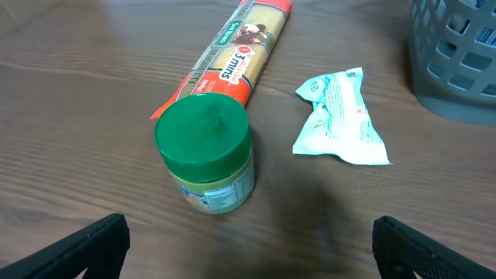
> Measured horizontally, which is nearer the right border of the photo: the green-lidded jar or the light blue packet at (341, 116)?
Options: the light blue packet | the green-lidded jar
the light blue packet
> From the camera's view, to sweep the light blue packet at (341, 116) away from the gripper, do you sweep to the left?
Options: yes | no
no
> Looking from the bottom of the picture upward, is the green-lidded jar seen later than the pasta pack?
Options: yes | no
no
